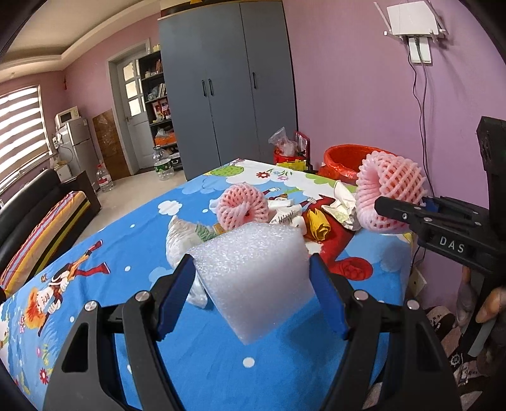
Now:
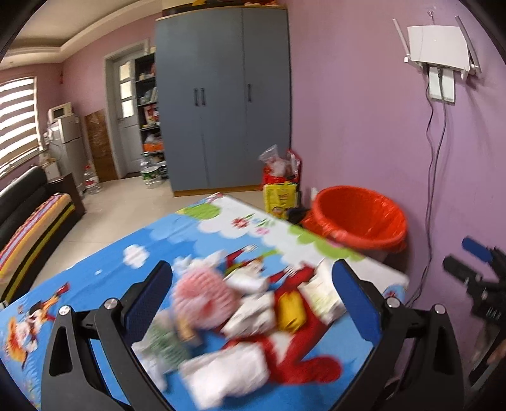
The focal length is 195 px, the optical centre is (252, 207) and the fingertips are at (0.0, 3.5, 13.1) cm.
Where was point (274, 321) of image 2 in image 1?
[305, 228]
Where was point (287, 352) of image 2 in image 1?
[320, 255]
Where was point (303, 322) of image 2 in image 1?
[330, 228]
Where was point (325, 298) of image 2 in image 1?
[346, 212]
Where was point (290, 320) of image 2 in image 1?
[319, 225]
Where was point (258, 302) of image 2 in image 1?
[290, 209]
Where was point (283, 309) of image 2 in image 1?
[311, 219]
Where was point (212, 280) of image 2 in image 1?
[251, 190]
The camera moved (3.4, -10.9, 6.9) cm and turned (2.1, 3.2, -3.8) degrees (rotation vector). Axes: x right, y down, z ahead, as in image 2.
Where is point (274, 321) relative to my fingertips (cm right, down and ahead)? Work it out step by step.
Match in image 1: (305, 228)
Lens distortion: too large to triangulate
Estimated depth ≈ 22.6 cm
Right of the camera ≈ 2.9 cm
Down from the camera ≈ 15.1 cm
From the fingertips = (right, down, depth) - fingertips = (2.9, 15.1, 22.6) - (0.0, 3.5, 13.1) = (2.9, 11.6, 9.5) cm
Would the fingertips close on that exact spot? no
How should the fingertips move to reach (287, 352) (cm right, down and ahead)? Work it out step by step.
Match in image 1: (320, 255)
Lens distortion: too large to triangulate
Estimated depth ≈ 20.9 cm
Right of the camera ≈ 4.9 cm
Down from the camera ≈ 19.7 cm
From the fingertips = (right, down, depth) - fingertips = (4.9, 19.7, 20.9) - (0.0, 3.5, 13.1) = (4.9, 16.2, 7.8) cm
Would the fingertips close on that exact spot? no
